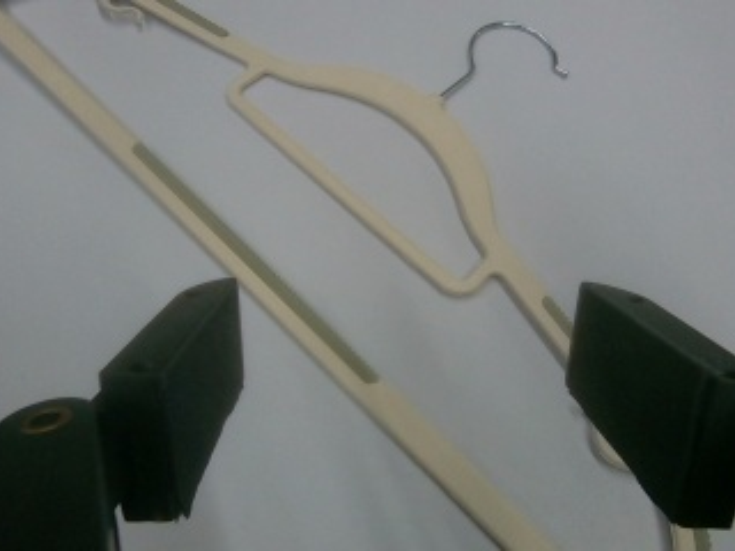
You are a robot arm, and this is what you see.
Seen from the camera, the spot at pixel (189, 67) lies at a depth of 24.3 centimetres.
Of the spot at pixel (290, 249) and the spot at pixel (145, 386), the lower depth value goes to the spot at pixel (145, 386).
From the lens, the spot at pixel (694, 487) is about 7.3 centimetres away.
The distance between the lens and the spot at pixel (644, 237) is 22.9 centimetres.
Between the spot at pixel (671, 138) and the spot at pixel (596, 412), the more distant from the lens is the spot at pixel (671, 138).
